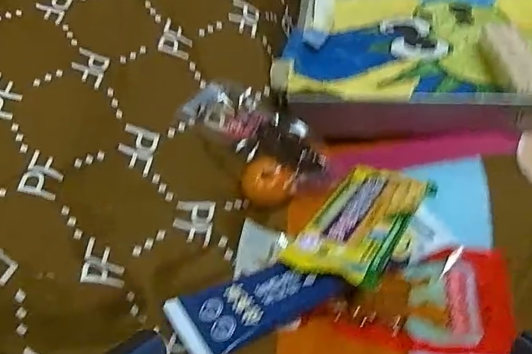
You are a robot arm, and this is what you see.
What's the overall length of the blue packet at <224, 316>? A rough figure will do. Spell it out.
Answer: eight centimetres
